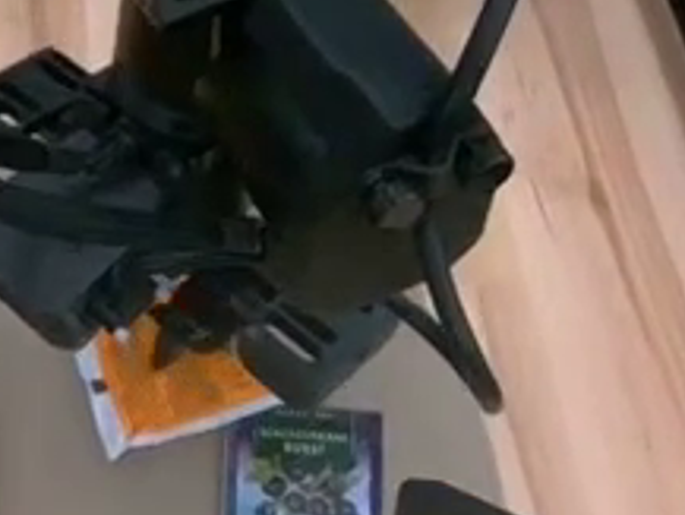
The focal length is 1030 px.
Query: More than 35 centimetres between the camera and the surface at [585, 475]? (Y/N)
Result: Y
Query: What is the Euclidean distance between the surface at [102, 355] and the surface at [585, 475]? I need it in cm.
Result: 20.8 centimetres
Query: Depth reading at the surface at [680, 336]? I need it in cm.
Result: 49.1 centimetres
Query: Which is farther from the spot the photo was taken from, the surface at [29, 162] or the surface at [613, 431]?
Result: the surface at [613, 431]
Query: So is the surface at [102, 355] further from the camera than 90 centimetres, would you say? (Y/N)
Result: N
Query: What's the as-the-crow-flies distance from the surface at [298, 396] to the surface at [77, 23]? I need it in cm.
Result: 27.0 centimetres
